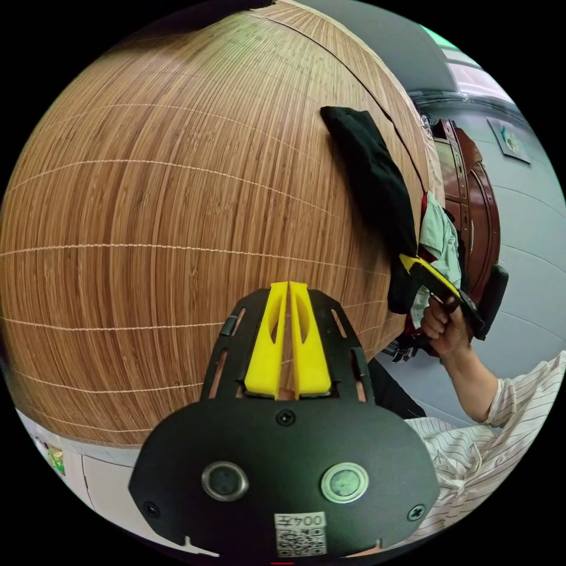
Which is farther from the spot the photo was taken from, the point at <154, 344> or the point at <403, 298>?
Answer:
the point at <403, 298>
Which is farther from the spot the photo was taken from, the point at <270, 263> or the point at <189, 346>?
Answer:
the point at <270, 263>
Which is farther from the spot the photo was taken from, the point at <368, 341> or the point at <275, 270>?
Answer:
the point at <368, 341>
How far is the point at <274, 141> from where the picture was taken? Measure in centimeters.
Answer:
15.6 centimetres
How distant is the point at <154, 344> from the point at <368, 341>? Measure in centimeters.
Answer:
50.0 centimetres
